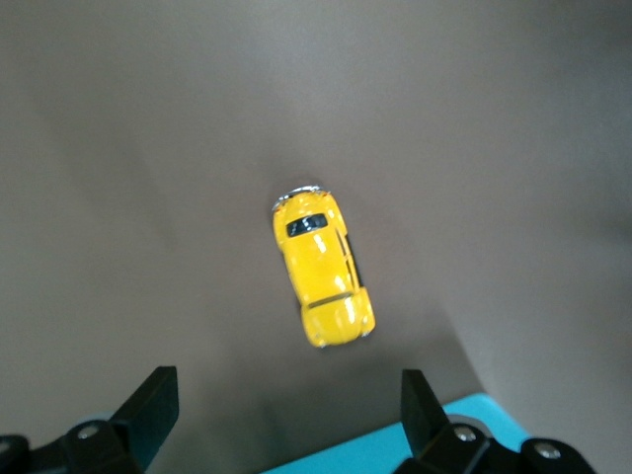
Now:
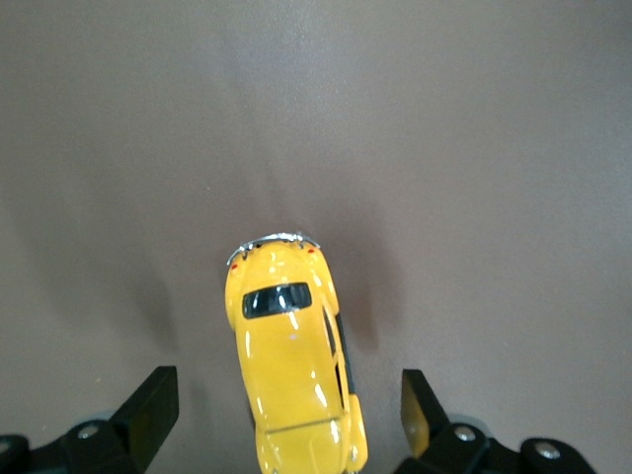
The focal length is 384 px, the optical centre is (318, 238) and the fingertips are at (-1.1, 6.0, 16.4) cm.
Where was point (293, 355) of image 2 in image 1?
[319, 257]
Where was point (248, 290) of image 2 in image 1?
[288, 222]
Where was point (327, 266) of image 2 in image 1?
[336, 204]
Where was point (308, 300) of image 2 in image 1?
[325, 223]
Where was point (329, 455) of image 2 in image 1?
[349, 321]
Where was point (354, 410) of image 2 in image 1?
[363, 294]
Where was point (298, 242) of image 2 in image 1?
[316, 191]
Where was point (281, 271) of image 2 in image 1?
[307, 208]
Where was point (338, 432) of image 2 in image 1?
[353, 305]
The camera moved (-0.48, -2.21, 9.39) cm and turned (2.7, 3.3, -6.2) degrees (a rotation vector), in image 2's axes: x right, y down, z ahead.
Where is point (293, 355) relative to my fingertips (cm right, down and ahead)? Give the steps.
Match in image 1: (319, 257)
Lens distortion: small
With the camera's turn undone = (319, 257) rotated by (-2.7, -3.3, 6.2) degrees = (294, 274)
Parallax in y = 274 - 355 = -81 px
Pixels from centre = 274 - 238 = 36 px
Depth = (focal length * move down - pixels from centre * move ahead) / parallax = (384 * (-2.21) - 36 * 9.39) / (-81) = (-848.64 - 338.04) / (-81) = -1186.68 / (-81) = 14.7 cm
Right of the camera = (x - centre x) * depth / focal length = (293 - 318) * 14.7 / 384 = -1.0 cm
Down from the camera = (y - centre y) * depth / focal length = (355 - 238) * 14.7 / 384 = 4.5 cm
Offset = (right, down, depth) - fingertips = (-1.0, 4.5, 14.7) - (-1.1, 6.0, 16.4) = (0.1, -1.5, -1.7) cm
Between the fingers? maybe
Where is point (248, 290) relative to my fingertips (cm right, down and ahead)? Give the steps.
Match in image 1: (288, 222)
Lens distortion: small
With the camera's turn undone = (288, 222) rotated by (-2.7, -3.3, 6.2) degrees = (267, 236)
Parallax in y = 236 - 290 = -54 px
Pixels from centre = 236 - 238 = -2 px
Depth = (focal length * move down - pixels from centre * move ahead) / parallax = (384 * (-2.21) - (-2) * 9.39) / (-54) = (-848.64 - (-18.78)) / (-54) = -829.86 / (-54) = 15.4 cm
Right of the camera = (x - centre x) * depth / focal length = (248 - 318) * 15.4 / 384 = -2.8 cm
Down from the camera = (y - centre y) * depth / focal length = (290 - 238) * 15.4 / 384 = 2.1 cm
Offset = (right, down, depth) - fingertips = (-2.8, 2.1, 15.4) - (-1.1, 6.0, 16.4) = (-1.7, -3.9, -1.0) cm
Between the fingers? no
